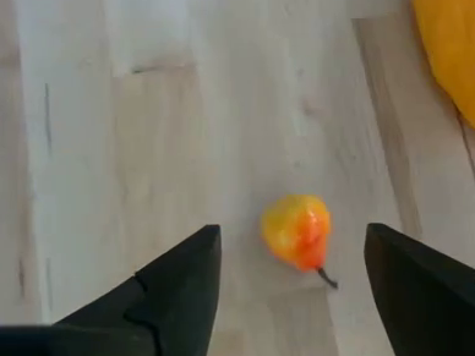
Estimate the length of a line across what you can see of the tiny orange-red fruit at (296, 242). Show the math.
True size ≈ 2.6 cm
Opposite edges: (267, 245), (327, 240)
Apparent size = √((327 − 267)² + (245 − 240)²) = 60 px
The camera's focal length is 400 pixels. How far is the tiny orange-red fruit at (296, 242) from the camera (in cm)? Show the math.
Distance = focal length × true size ÷ apparent size = 400 × 2.6 ÷ 60 = 17.3 cm
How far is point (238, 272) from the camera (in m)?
0.191
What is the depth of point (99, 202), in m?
0.195
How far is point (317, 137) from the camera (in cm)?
20.5
